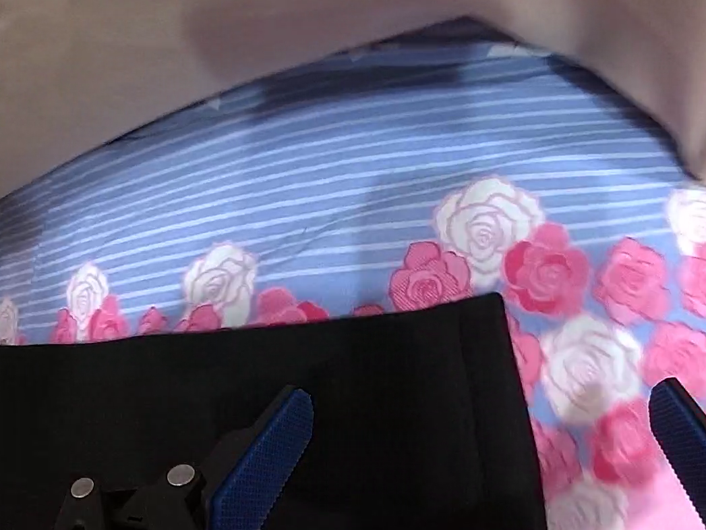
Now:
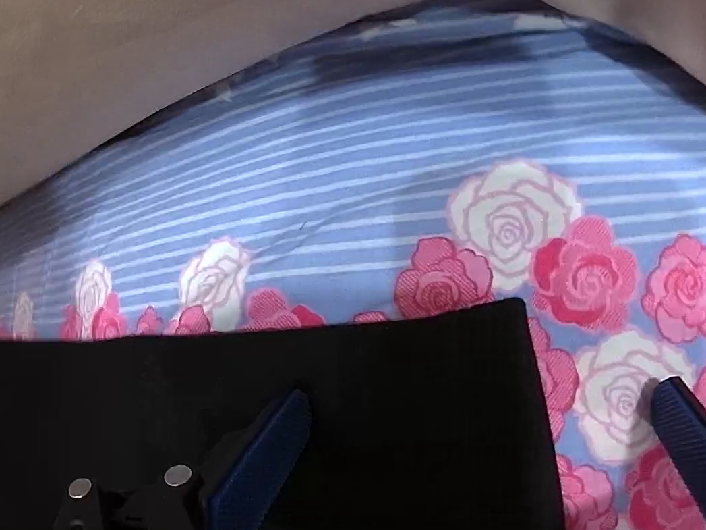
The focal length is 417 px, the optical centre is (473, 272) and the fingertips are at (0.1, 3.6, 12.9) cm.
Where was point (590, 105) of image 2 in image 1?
[550, 127]
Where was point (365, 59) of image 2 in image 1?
[350, 75]
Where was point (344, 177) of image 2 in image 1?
[340, 187]
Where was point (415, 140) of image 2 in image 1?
[402, 156]
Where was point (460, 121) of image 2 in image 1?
[441, 140]
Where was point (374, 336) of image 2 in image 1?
[376, 327]
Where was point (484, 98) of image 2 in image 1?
[461, 118]
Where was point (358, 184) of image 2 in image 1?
[353, 194]
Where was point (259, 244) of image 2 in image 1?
[263, 247]
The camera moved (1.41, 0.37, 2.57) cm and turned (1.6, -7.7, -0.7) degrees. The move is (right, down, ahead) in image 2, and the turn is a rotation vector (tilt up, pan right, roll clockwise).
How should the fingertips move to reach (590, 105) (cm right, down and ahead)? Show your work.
In image 1: (550, 127)
Lens distortion: too large to triangulate
Depth by eye ≈ 13.5 cm
Right of the camera ≈ 4.1 cm
Down from the camera ≈ -5.9 cm
Offset = (right, down, depth) - fingertips = (4.1, -5.9, 13.5) - (0.1, 3.6, 12.9) = (4.0, -9.5, 0.6) cm
Would closing now pinch that exact spot? no
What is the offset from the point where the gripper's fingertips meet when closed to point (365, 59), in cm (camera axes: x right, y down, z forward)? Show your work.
In image 1: (350, 75)
Lens distortion: noticeable, but triangulation still works here
Without the rotation = (350, 75) rotated by (-1.6, 7.7, 0.7) degrees = (412, 93)
Shift in x = 412 - 365 = 47 px
Pixels from centre = 412 - 473 = -61 px
Depth = (focal length × move right - pixels from centre × move ahead) / shift = (417 × 1.41 - (-61) × 2.57) / 47 = (587.97 - (-156.77)) / 47 = 744.74 / 47 = 15.8 cm
Right of the camera ≈ -4.7 cm
Down from the camera ≈ -9.1 cm
Offset = (right, down, depth) - fingertips = (-4.7, -9.1, 15.8) - (0.1, 3.6, 12.9) = (-4.8, -12.7, 2.9) cm
Would closing now pinch that exact spot? no
